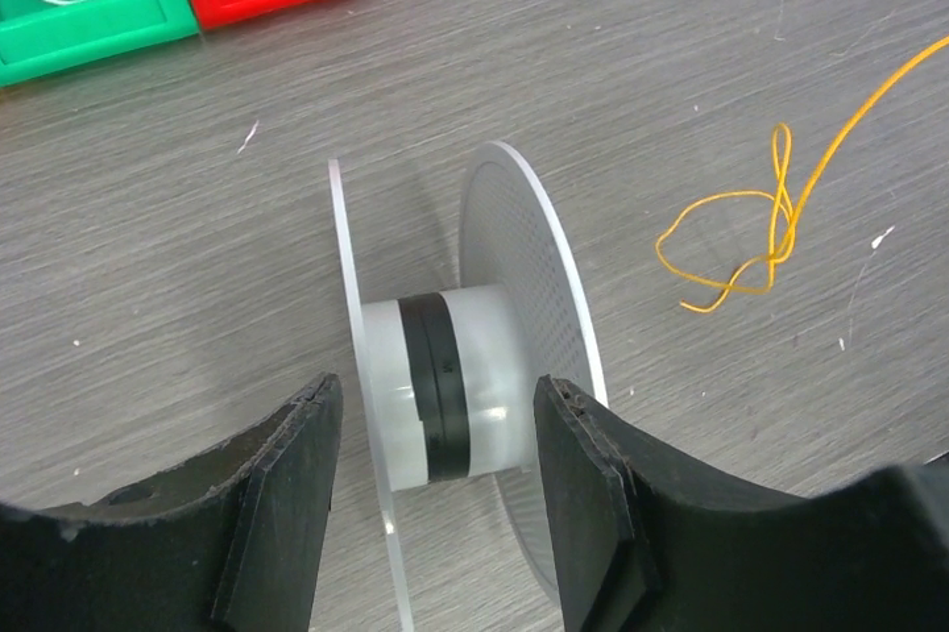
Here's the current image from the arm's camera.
The axial distance from the jaws to the spool located at [455, 348] is 45 mm.
